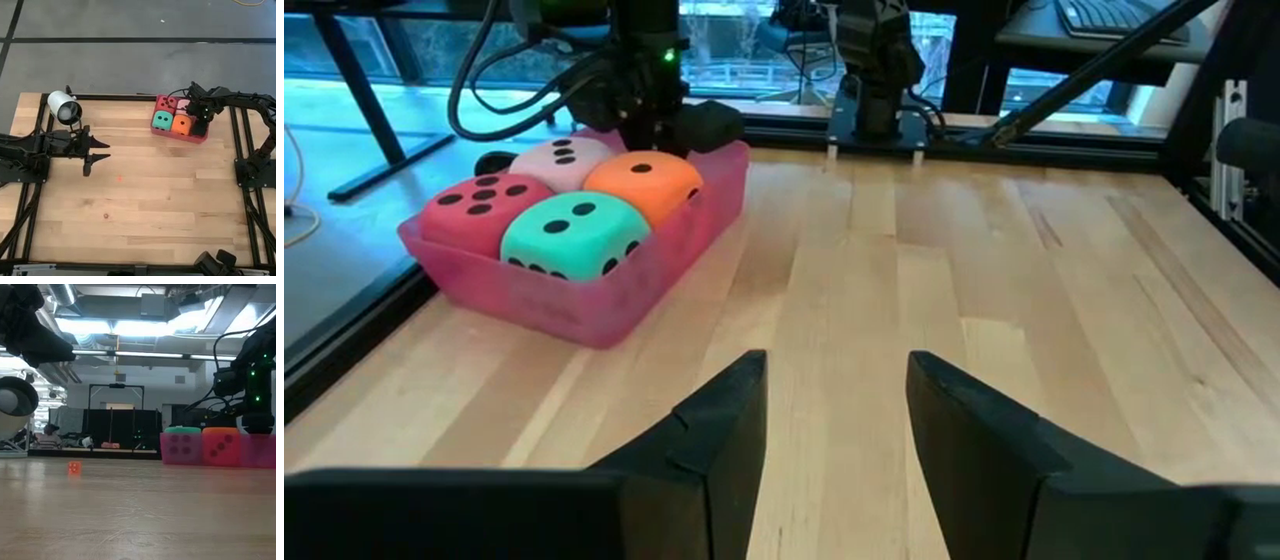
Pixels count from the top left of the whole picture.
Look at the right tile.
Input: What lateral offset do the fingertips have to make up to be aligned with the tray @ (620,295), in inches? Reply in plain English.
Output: To line the gripper up with the tray @ (620,295), it needs to move 5.0 inches to the left.
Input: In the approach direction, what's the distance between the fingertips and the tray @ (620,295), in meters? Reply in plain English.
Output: The approach-axis offset between the TCP and the tray @ (620,295) is 0.235 meters.
